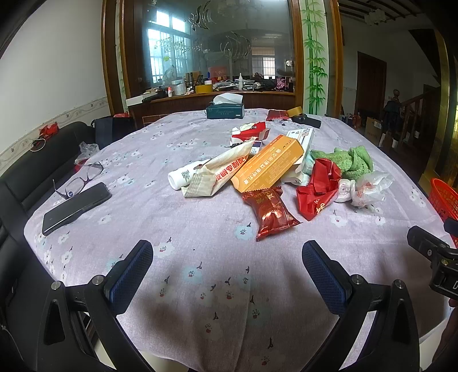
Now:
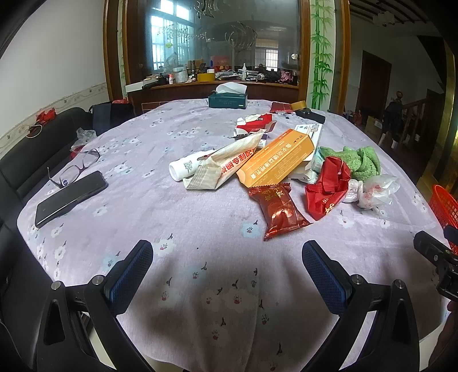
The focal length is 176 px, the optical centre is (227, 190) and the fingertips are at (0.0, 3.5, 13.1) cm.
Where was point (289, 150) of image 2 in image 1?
[279, 155]
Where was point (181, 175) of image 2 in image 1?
[179, 184]
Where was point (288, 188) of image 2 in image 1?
[279, 191]
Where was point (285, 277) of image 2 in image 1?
[276, 275]
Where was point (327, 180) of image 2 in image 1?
[318, 181]
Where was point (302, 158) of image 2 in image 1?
[292, 161]
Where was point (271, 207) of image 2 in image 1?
[261, 209]
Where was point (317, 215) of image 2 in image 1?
[309, 215]
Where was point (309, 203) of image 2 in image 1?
[300, 205]
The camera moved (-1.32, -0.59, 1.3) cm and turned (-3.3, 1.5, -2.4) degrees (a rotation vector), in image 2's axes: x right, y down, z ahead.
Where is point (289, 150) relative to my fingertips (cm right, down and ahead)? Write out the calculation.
Match in image 1: (279, 155)
Lens distortion: too large to triangulate
Depth by eye ≈ 20.6 cm
Right of the camera ≈ 7.7 cm
Down from the camera ≈ -5.0 cm
Offset = (right, down, depth) − fingertips = (7.7, -5.0, 20.6) − (0.0, 3.5, 13.1) = (7.7, -8.5, 7.5) cm
Would the fingertips close on that exact spot? no
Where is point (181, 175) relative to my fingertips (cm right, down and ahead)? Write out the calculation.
Match in image 1: (179, 184)
Lens distortion: small
With the camera's turn undone = (179, 184) rotated by (3.3, -1.5, 2.4) degrees = (174, 172)
Disparity in x = 174 − 181 = -7 px, too small to triangulate
Depth by eye ≈ 24.9 cm
Right of the camera ≈ -6.7 cm
Down from the camera ≈ -2.2 cm
Offset = (right, down, depth) − fingertips = (-6.7, -2.2, 24.9) − (0.0, 3.5, 13.1) = (-6.7, -5.7, 11.8) cm
Would the fingertips close on that exact spot? no
